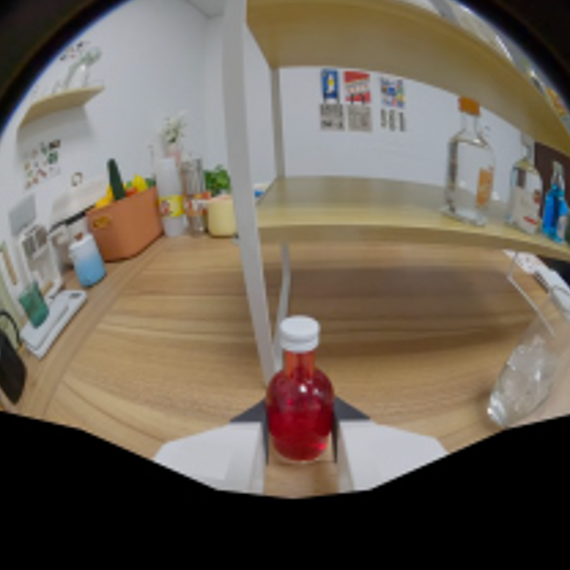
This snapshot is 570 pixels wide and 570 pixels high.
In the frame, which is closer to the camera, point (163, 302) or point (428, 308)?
point (428, 308)

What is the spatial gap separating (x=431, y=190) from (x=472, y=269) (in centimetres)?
26.3

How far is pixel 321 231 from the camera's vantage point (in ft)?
0.412

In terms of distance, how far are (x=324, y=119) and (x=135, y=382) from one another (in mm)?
1930

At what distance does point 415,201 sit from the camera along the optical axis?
6.78 inches

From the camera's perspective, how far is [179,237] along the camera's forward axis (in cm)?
59.2

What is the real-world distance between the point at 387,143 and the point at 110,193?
1889mm

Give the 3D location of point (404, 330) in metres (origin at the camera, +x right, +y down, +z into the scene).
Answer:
(0.146, 0.056, 0.265)

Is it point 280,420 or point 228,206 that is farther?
point 228,206

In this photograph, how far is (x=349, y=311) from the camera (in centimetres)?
30.4

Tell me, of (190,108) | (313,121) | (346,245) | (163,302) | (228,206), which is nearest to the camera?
(163,302)

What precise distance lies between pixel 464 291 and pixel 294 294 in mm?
285

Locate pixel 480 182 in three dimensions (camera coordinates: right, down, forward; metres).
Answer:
(0.129, -0.069, 0.106)

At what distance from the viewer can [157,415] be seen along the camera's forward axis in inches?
7.24

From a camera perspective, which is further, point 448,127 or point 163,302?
point 448,127

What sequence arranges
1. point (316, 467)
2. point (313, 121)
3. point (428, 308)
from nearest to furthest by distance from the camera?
1. point (316, 467)
2. point (428, 308)
3. point (313, 121)

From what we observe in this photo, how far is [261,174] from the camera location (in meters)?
1.765

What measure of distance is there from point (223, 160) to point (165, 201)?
143.7cm

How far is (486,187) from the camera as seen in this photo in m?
0.106

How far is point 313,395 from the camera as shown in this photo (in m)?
0.102

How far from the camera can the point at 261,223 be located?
13.1 cm

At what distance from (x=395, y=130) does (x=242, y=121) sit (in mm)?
2004

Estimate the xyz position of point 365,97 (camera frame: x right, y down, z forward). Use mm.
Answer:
(612, -1464, 1340)
